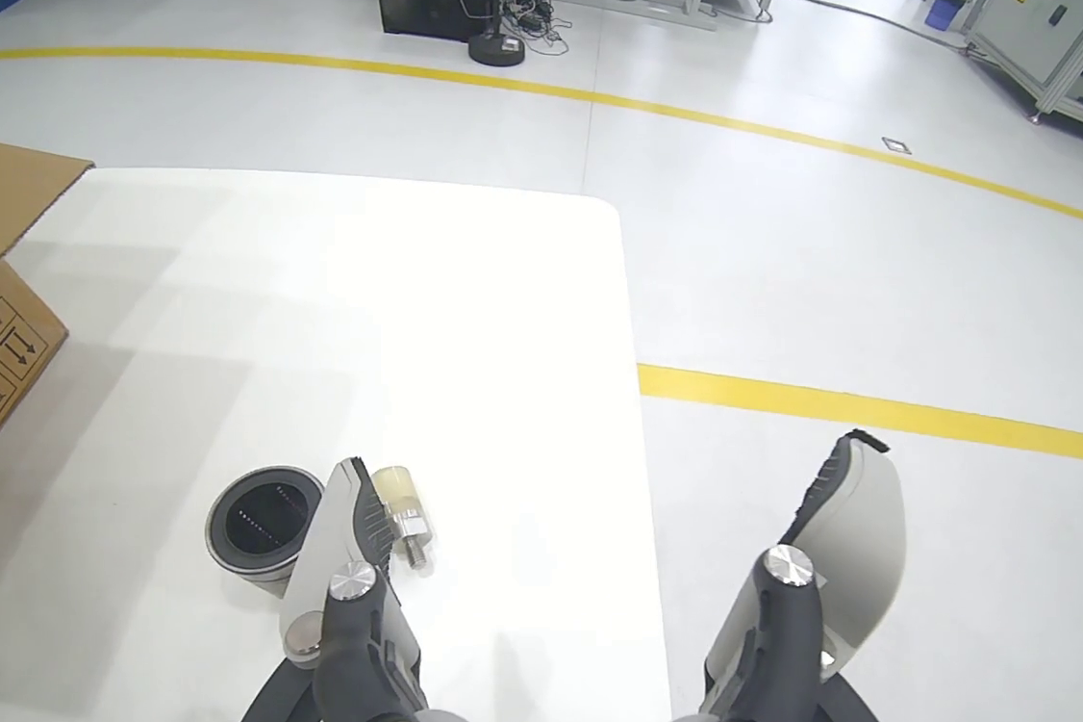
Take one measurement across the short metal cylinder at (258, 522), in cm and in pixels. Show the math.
True size ≈ 4.7 cm
Opposite edges: (238, 574), (280, 466)
Size in the image = √((280 - 238)² + (574 - 466)²) = 116 px
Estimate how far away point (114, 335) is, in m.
0.33
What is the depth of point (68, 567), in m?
0.24
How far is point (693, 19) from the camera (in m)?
2.62
